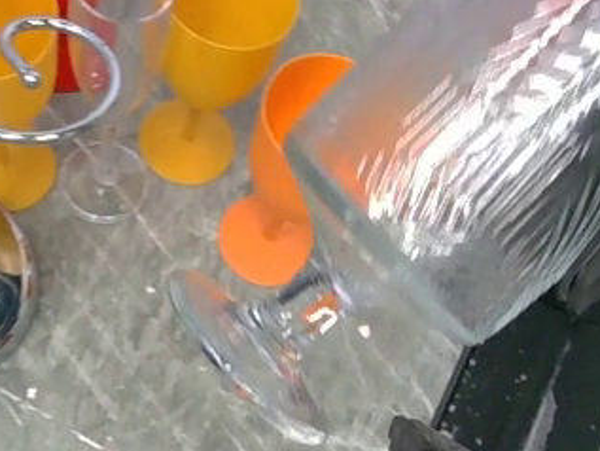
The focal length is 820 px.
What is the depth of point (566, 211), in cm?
16.0
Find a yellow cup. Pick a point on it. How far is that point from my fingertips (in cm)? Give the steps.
Where the fingertips would meet: pixel (164, 431), depth ~ 14.9 cm
Yellow cup: pixel (237, 6), depth ~ 53.1 cm
Forward = object depth - fingertip depth = 53.1 - 14.9 = 38.2 cm
Right of the fingertips ~ 3.2 cm
Down from the fingertips ~ -23.1 cm
Distance = sqrt(forward**2 + right**2 + down**2) = sqrt(38.2**2 + 3.2**2 + (-23.1)**2) = 44.8 cm
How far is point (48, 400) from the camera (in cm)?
55.4
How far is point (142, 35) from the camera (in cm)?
47.9
